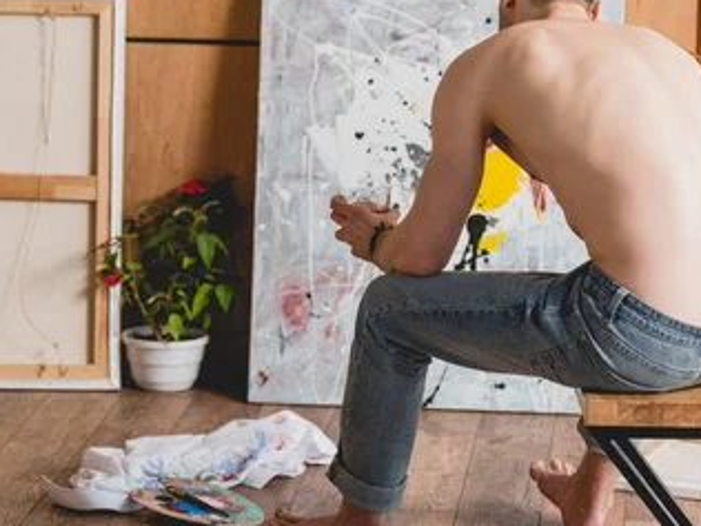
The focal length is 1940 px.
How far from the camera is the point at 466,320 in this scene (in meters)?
3.10

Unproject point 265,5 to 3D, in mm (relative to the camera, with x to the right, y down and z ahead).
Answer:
(-201, -608, 4570)

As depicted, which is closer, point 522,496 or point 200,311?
point 522,496

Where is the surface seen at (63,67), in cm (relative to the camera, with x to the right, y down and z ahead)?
(-69, -47, 463)

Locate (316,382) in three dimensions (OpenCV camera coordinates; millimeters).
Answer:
(-81, 282, 4593)

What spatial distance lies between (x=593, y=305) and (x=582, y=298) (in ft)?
0.09

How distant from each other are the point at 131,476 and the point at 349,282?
2.99ft

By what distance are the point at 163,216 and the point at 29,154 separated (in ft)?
1.16

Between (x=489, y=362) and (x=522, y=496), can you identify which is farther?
(x=522, y=496)

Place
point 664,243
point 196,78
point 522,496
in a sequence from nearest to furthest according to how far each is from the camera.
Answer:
point 664,243, point 522,496, point 196,78

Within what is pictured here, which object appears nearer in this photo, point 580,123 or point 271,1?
point 580,123

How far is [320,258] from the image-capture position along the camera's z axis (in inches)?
180

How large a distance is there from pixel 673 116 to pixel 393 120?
164cm

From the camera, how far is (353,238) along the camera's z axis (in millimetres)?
3359

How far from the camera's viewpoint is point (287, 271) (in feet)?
15.1

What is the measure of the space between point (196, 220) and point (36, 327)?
0.47 metres

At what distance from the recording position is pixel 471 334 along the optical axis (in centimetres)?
311

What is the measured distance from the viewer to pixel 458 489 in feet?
13.0

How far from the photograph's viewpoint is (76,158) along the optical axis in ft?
15.2

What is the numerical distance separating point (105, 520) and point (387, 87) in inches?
53.8

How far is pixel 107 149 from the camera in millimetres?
4619

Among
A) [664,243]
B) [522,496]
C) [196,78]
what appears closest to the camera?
[664,243]

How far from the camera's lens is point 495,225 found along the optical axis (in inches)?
180
